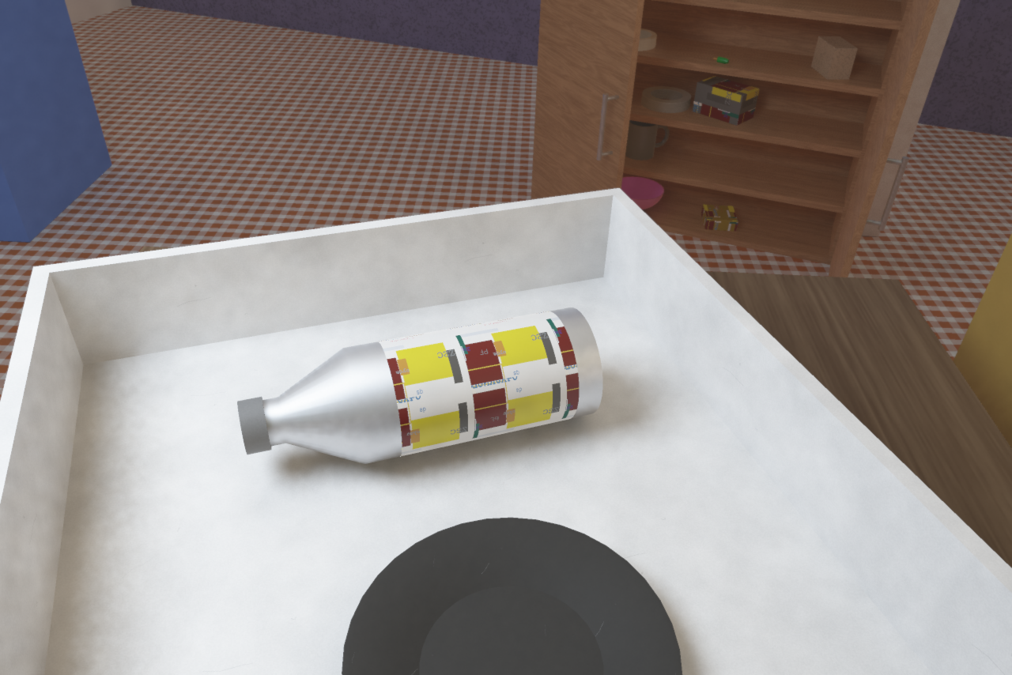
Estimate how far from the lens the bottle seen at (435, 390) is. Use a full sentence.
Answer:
Along the camera's viewing axis, the bottle seen at (435, 390) is 43.0 cm out.
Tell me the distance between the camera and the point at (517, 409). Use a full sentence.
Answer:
The z-distance from the camera to the point at (517, 409) is 44.8 cm.
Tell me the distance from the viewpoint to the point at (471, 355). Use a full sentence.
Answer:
Along the camera's viewing axis, the point at (471, 355) is 44.0 cm out.
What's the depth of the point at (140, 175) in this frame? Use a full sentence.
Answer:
Judging by eye, the point at (140, 175) is 215.1 cm from the camera.
